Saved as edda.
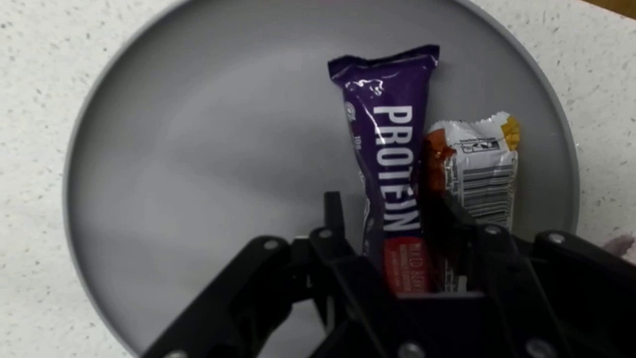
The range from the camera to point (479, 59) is 17.9cm.
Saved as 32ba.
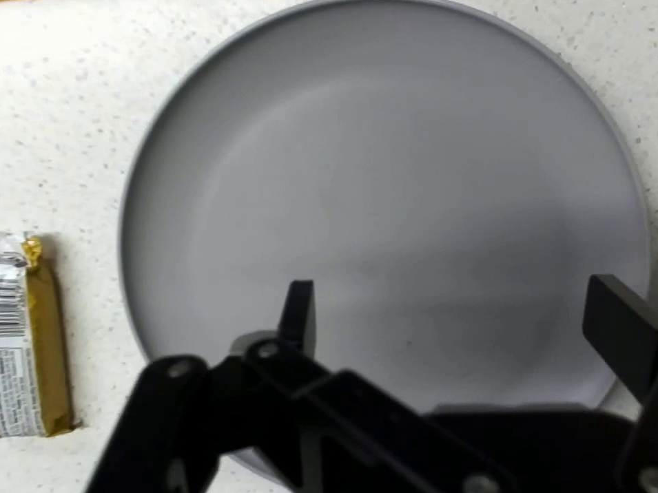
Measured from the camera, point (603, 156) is 24.0cm away.
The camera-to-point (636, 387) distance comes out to 12.9cm.
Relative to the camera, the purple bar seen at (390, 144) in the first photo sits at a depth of 16.3cm.
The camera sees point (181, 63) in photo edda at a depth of 18.0cm.
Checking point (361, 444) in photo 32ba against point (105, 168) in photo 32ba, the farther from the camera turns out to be point (105, 168) in photo 32ba.
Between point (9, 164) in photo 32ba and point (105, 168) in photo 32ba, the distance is 5.2cm.
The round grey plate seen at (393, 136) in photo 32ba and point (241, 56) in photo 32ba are 8.6cm apart.
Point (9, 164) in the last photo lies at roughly 27.9cm from the camera.
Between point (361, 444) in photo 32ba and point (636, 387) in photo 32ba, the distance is 9.0cm.
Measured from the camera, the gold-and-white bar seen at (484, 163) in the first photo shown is 17.9cm away.
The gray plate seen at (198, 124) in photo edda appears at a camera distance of 18.9cm.
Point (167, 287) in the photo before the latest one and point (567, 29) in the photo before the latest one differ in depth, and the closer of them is point (567, 29) in the photo before the latest one.
